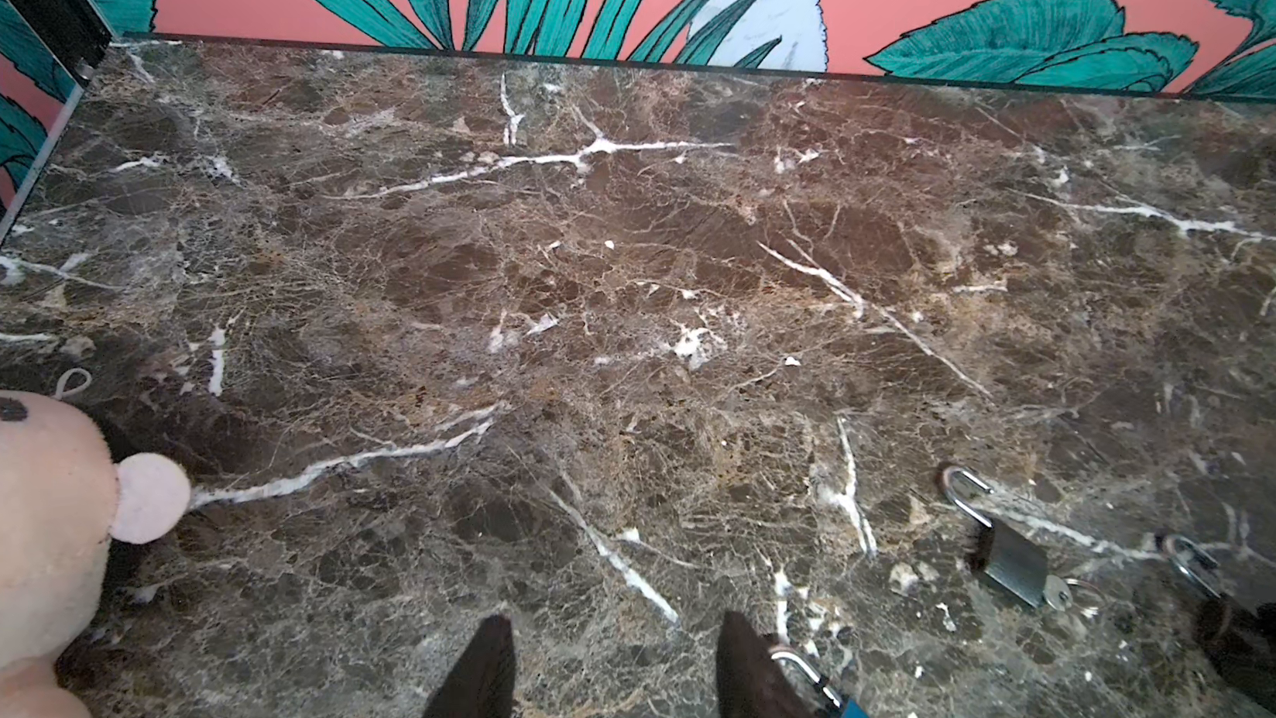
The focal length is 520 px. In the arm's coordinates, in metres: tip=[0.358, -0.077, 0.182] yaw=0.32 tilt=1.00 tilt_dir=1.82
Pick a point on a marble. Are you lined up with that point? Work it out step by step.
Marble: at (568, 347)
Going straight down, the gripper lands at: (559, 661)
Offset right in the image ≈ -0.001 m
Offset up in the image ≈ 0.151 m
Image right, in the arm's axes = (cos(yaw), sin(yaw)) = (cos(0.32), sin(0.32)) = (0.949, 0.315)
Image up, in the arm's axes = (-sin(yaw), cos(yaw)) = (-0.315, 0.949)
Move = offset right × image right + offset up × image up = -0.001 × (0.949, 0.315) + 0.151 × (-0.315, 0.949) = (-0.049, 0.143) m
Goal = tip + move = (0.358, -0.077) + (-0.049, 0.143) = (0.309, 0.066) m
Length of the move = √((-0.049)² + 0.143²) = 0.151 m
Lined up (within 0.02 m)? 0.151 ≥ 0.02, so no
